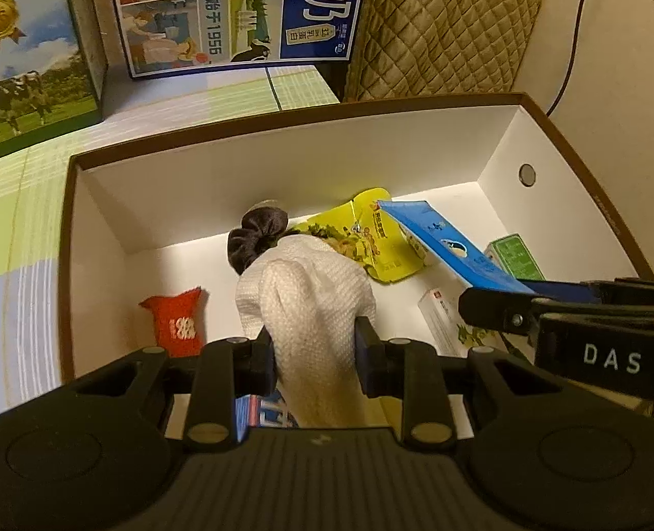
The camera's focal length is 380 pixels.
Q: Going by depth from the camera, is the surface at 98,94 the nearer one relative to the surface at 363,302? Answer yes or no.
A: no
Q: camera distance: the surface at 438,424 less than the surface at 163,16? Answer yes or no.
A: yes
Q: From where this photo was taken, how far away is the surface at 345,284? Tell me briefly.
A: Maybe 14.6 cm.
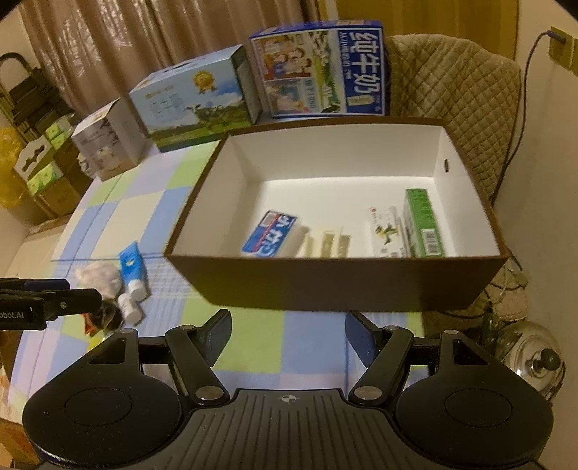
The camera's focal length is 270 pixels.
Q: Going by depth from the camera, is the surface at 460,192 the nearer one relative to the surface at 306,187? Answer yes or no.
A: yes
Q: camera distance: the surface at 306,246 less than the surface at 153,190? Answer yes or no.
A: yes
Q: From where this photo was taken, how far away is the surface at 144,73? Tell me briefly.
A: Maybe 121.3 cm.
